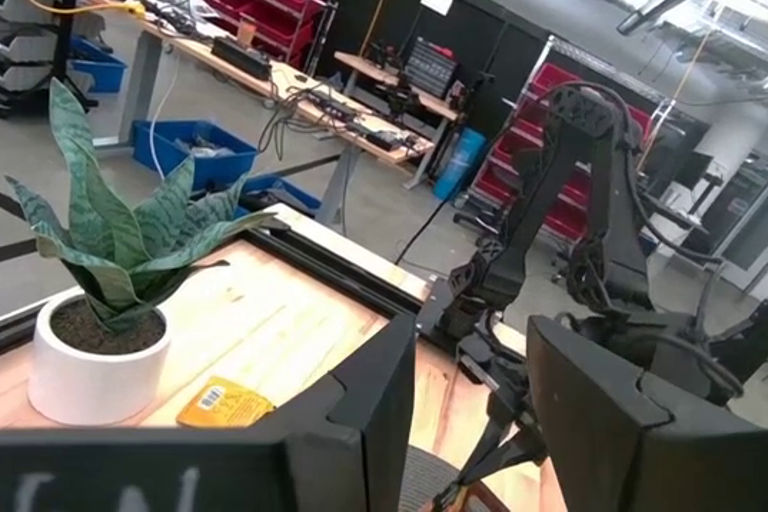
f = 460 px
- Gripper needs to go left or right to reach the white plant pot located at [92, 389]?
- left
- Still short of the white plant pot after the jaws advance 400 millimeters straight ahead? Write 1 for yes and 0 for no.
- 0
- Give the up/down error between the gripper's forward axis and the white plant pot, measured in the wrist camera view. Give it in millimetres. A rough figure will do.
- down: 163 millimeters
